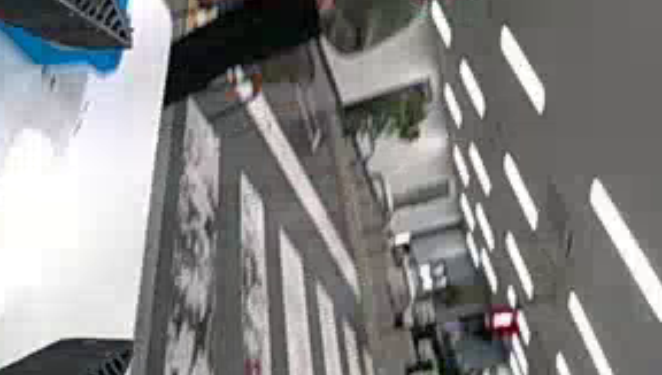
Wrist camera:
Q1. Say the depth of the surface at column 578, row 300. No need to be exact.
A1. 519 cm

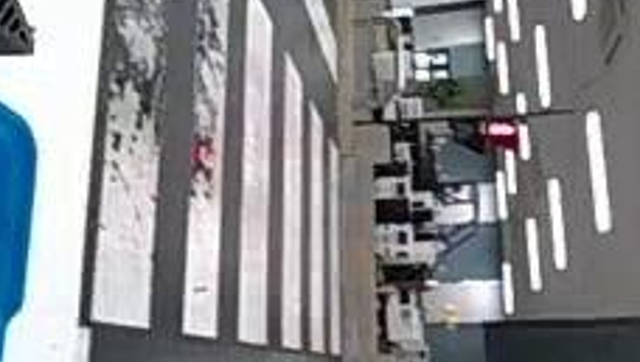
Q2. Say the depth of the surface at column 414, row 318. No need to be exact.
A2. 751 cm

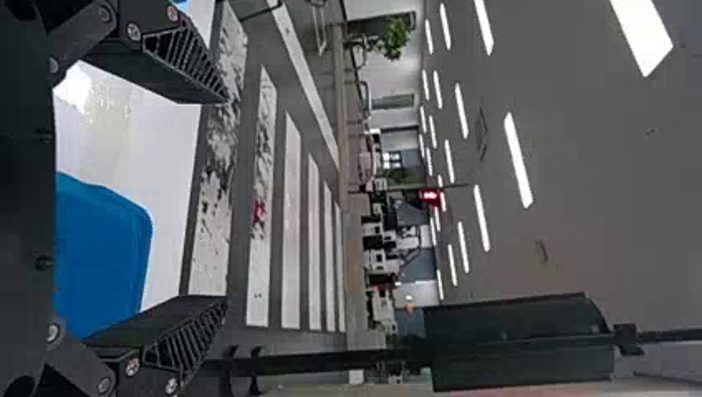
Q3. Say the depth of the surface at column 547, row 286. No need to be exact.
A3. 382 cm

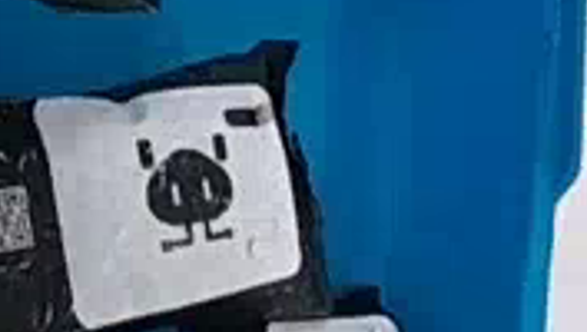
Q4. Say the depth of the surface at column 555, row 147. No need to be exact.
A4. 25 cm

